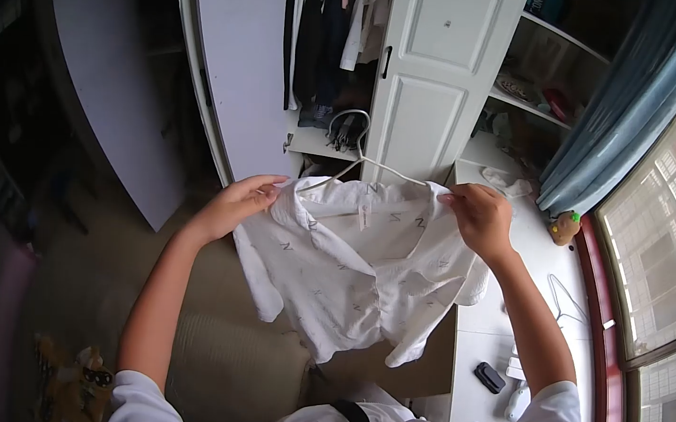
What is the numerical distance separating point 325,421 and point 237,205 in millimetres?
368

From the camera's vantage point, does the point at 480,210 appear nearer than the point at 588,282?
Yes

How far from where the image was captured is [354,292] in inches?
22.94

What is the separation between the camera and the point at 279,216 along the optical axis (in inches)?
15.60

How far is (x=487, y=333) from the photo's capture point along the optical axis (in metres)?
0.739

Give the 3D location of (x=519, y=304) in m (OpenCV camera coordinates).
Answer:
(0.233, 0.120, 0.309)

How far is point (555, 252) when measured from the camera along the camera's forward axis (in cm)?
96.5

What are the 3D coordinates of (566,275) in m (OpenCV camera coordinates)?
(0.916, 0.251, 0.884)

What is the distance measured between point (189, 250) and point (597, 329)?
1.250 metres

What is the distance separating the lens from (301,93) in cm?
117.3

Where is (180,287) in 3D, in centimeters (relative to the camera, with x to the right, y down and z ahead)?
(-20.2, 9.0, 31.8)

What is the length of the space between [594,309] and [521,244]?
0.428 meters

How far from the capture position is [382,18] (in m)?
0.927

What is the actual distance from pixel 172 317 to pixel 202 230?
12.0 centimetres

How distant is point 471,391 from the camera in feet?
2.091

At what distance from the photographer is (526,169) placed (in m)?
1.211

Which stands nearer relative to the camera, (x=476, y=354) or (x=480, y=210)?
(x=480, y=210)

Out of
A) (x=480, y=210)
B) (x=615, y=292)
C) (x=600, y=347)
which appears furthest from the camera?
(x=615, y=292)

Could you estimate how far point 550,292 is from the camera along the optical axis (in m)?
0.858

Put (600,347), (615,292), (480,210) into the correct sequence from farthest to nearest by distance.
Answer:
(615,292) > (600,347) > (480,210)

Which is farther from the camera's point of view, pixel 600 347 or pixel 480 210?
pixel 600 347

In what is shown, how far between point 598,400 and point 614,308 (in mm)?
381

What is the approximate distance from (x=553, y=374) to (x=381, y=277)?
1.099 feet
